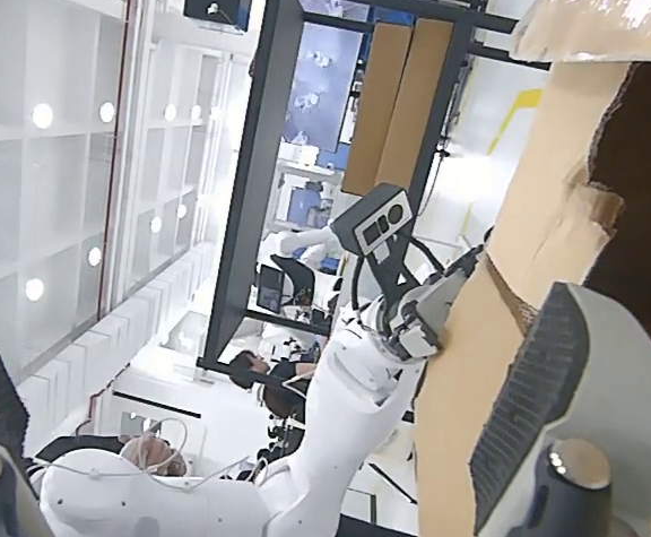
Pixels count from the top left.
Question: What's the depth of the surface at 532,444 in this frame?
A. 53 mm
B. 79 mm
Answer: B.

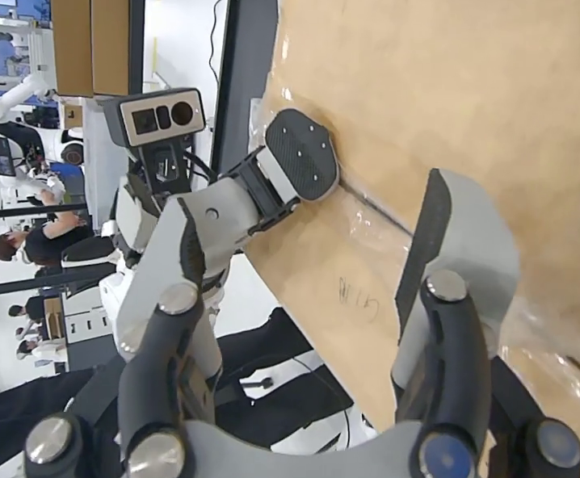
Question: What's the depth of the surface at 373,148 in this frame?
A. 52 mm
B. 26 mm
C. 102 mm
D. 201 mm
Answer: D.

